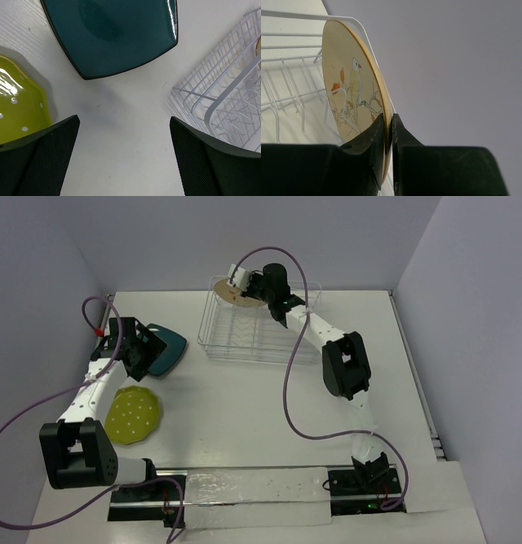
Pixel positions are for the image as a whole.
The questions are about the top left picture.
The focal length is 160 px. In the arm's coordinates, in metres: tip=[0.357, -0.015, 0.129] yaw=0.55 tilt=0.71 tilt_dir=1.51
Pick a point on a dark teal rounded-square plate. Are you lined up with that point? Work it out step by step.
Dark teal rounded-square plate: at (118, 32)
Where the gripper would land if lowered vertically: (92, 88)
Error right in the picture ≈ 0.037 m
Error up in the picture ≈ 0.083 m
Picture right, in the arm's axes = (cos(yaw), sin(yaw)) = (cos(0.55), sin(0.55)) = (0.853, 0.523)
Picture up, in the arm's axes = (-sin(yaw), cos(yaw)) = (-0.523, 0.853)
Move = error right · picture right + error up · picture up = 0.037 · (0.853, 0.523) + 0.083 · (-0.523, 0.853) = (-0.012, 0.090) m
Target = tip + move = (0.357, -0.015) + (-0.012, 0.090) = (0.345, 0.075) m
Length of the move = √((-0.012)² + 0.090²) = 0.091 m
Lined up (within 0.02 m)? 0.091 ≥ 0.02, so no
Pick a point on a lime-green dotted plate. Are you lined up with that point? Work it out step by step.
Lime-green dotted plate: at (20, 102)
Where the gripper would land if lowered vertically: (92, 88)
Error right in the picture ≈ -0.099 m
Error up in the picture ≈ -0.006 m
Picture right, in the arm's axes = (cos(yaw), sin(yaw)) = (cos(0.55), sin(0.55)) = (0.853, 0.523)
Picture up, in the arm's axes = (-sin(yaw), cos(yaw)) = (-0.523, 0.853)
Move = error right · picture right + error up · picture up = -0.099 · (0.853, 0.523) + (-0.006) · (-0.523, 0.853) = (-0.081, -0.057) m
Target = tip + move = (0.357, -0.015) + (-0.081, -0.057) = (0.276, -0.072) m
Length of the move = √((-0.081)² + (-0.057)²) = 0.099 m
Lined up (within 0.02 m)? 0.099 ≥ 0.02, so no
